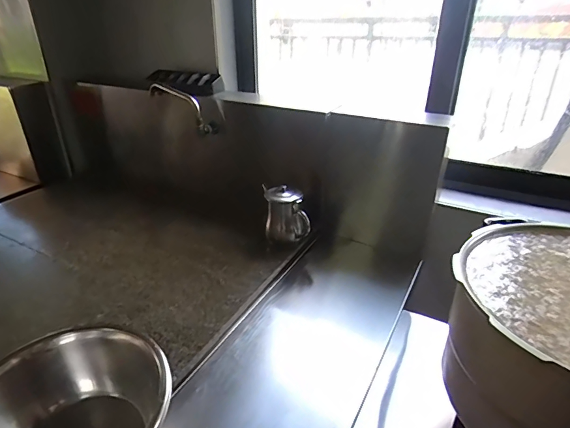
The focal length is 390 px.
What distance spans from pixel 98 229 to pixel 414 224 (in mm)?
937

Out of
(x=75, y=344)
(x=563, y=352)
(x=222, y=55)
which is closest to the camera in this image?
(x=563, y=352)

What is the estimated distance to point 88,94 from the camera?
1.465 metres

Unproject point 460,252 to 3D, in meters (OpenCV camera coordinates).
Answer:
(0.247, 0.054, 0.545)

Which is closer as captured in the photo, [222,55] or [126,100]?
[222,55]

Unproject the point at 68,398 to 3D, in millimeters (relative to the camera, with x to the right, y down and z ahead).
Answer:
(-333, 284, 593)

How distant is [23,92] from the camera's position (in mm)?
1383

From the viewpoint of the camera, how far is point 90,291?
0.904m

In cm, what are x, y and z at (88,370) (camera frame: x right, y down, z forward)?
(-29.6, 23.5, 58.2)

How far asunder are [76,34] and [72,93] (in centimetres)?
21.7

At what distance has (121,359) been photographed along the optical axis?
58.8 centimetres

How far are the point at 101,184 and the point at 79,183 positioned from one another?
8.2 centimetres

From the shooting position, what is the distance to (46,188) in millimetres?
1496

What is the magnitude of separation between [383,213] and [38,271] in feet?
3.154

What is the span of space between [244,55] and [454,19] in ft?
2.178

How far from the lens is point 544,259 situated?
1.813ft

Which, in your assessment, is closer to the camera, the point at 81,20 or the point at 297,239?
the point at 297,239

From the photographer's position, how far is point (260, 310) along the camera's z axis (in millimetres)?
883

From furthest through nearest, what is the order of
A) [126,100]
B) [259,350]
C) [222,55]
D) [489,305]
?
1. [126,100]
2. [222,55]
3. [259,350]
4. [489,305]

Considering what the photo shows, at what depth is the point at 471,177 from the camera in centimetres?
115.5

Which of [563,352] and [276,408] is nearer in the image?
[563,352]

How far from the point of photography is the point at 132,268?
3.218 ft

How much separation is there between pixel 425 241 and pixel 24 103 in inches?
57.44
